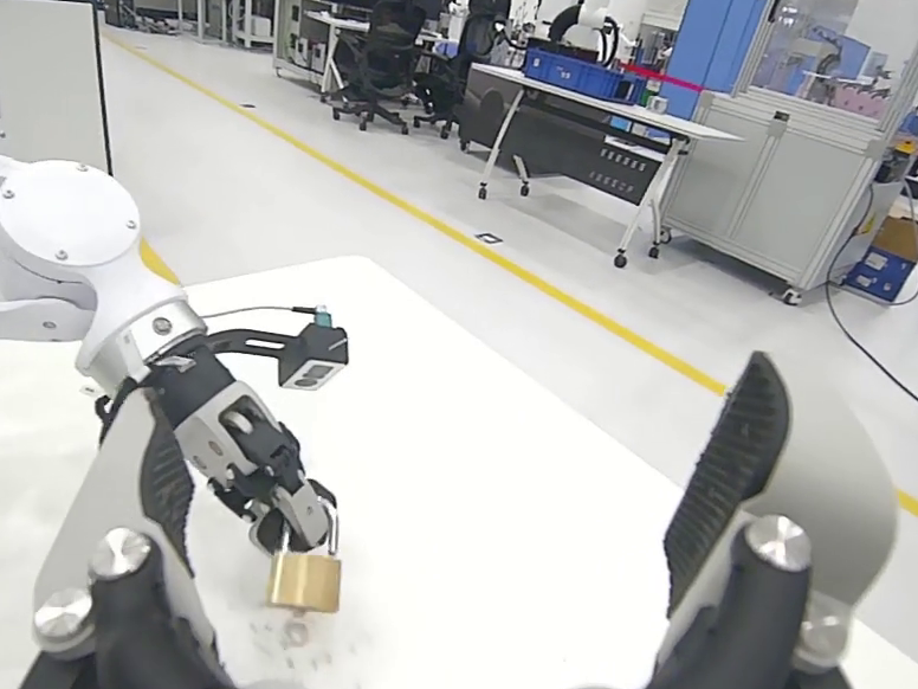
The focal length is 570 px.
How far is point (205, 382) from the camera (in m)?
0.354
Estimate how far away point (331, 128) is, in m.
4.309
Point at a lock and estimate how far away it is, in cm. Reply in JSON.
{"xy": [303, 581], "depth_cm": 35.8}
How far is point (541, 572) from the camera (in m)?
0.460
